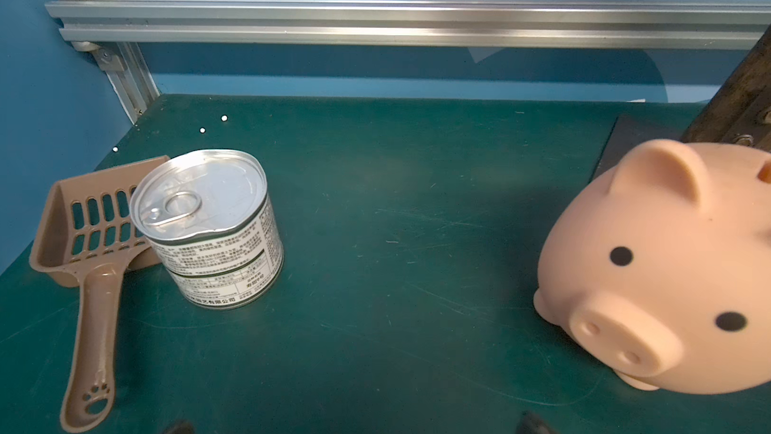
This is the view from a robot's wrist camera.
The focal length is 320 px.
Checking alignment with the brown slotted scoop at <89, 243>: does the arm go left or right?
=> Left
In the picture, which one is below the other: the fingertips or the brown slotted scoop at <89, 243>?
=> The fingertips
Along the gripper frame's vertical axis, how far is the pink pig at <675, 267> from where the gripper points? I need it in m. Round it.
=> Up 0.02 meters
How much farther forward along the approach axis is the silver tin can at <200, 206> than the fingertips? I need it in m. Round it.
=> 0.09 meters
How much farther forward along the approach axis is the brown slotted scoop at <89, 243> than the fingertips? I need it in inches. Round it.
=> 6 inches
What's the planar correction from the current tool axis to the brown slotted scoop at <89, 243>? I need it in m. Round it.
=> Left 0.19 meters, down 0.03 meters
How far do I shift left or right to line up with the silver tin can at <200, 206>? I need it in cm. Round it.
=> Left 8 centimeters
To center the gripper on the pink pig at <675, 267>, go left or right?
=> Right
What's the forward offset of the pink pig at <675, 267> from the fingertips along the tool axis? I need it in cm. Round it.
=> 4 centimeters
